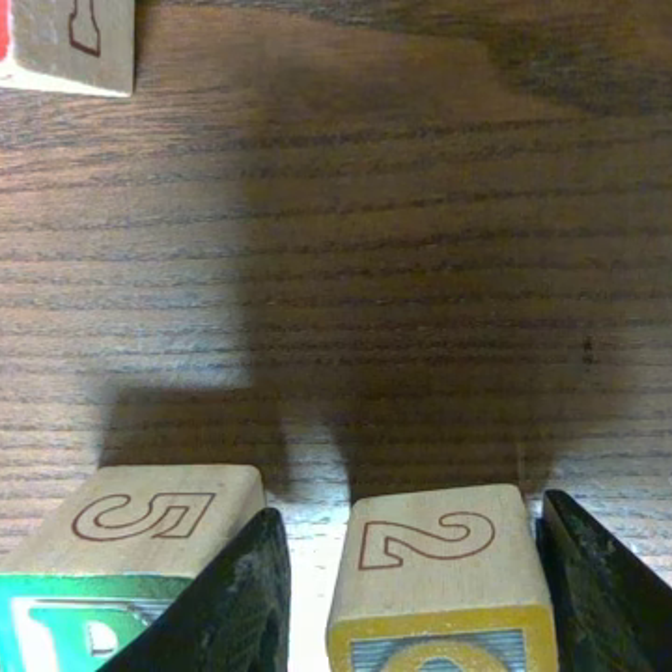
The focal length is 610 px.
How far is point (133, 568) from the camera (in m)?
0.08
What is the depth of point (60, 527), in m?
0.09
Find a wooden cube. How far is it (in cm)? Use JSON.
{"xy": [443, 588], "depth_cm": 7.7}
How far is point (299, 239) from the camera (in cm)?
9.5
